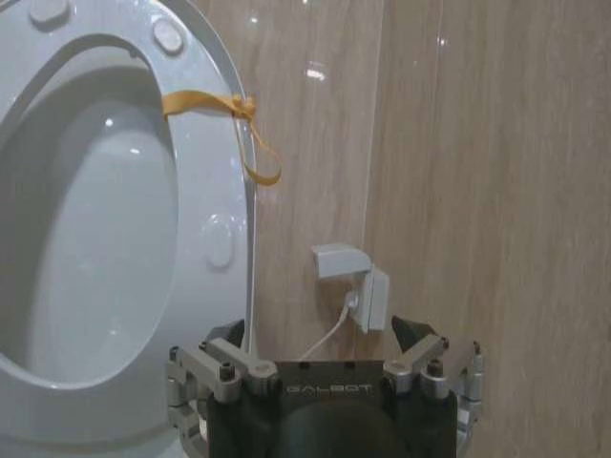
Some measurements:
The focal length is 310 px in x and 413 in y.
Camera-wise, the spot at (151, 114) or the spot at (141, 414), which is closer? the spot at (141, 414)
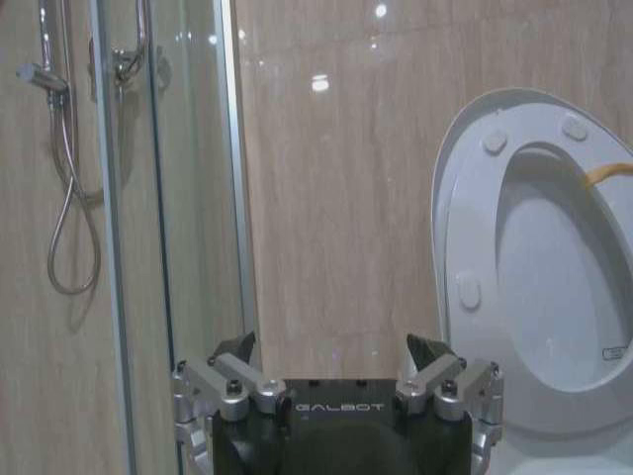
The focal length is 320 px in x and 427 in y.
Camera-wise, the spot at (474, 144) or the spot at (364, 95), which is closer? the spot at (474, 144)
